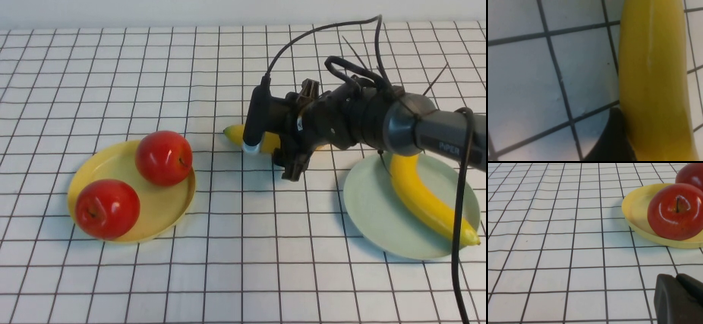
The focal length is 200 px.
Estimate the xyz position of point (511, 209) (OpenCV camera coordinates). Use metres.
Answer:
(-0.161, -0.072, 0.401)

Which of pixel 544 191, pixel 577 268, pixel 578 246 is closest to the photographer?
pixel 577 268

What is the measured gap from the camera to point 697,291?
8.9 cm

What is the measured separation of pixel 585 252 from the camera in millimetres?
301

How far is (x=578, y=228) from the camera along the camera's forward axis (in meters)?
0.345

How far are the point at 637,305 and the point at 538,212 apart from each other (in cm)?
25.7

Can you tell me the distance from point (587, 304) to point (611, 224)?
15.9cm

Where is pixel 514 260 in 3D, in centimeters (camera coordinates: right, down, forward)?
(-11.6, 2.0, 29.8)

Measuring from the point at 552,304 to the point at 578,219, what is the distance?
0.173m

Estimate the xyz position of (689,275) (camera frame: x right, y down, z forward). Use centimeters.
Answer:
(12.1, 3.7, 25.9)

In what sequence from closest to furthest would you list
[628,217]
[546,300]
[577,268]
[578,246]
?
[546,300]
[577,268]
[578,246]
[628,217]

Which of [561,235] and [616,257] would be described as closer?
[616,257]

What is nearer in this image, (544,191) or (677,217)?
(677,217)

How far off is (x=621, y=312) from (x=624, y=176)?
14.08 inches

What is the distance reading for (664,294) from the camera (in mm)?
88

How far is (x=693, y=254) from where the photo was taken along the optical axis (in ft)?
0.940

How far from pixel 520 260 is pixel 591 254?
0.337ft

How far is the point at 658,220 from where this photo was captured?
276 millimetres

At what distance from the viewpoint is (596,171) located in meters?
0.517

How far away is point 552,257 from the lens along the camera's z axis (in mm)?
298

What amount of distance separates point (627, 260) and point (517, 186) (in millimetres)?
334

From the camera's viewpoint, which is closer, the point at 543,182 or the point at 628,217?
the point at 628,217

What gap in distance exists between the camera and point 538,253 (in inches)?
12.05
